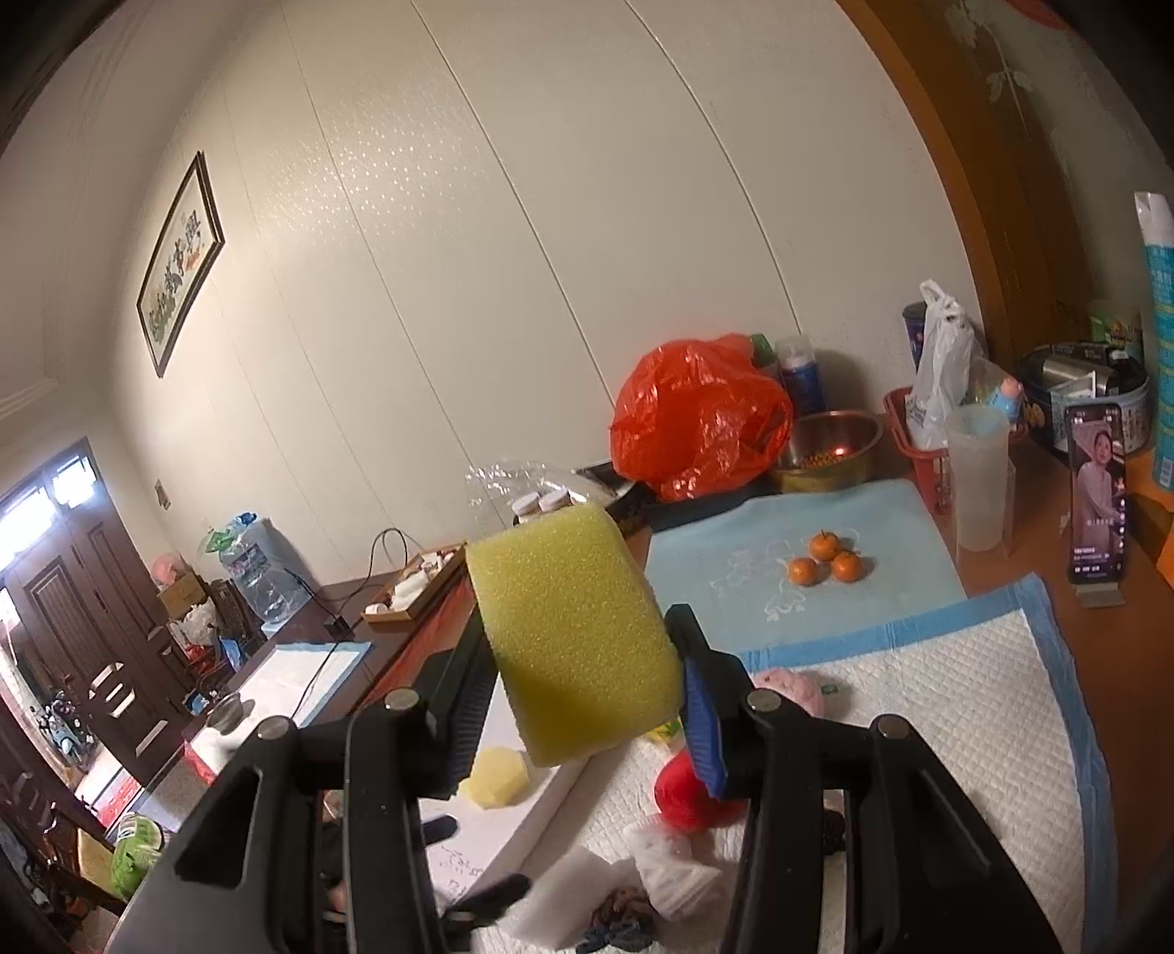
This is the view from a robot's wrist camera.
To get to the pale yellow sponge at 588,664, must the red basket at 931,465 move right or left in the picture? Left
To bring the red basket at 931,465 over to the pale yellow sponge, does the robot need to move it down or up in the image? Down
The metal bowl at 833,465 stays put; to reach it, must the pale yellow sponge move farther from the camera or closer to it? Farther
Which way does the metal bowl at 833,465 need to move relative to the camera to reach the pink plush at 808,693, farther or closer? Closer
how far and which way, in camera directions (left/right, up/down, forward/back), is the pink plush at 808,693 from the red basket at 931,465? Left by 21.4 centimetres; down by 18.6 centimetres; back by 10.0 centimetres
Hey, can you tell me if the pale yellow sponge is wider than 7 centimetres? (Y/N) N
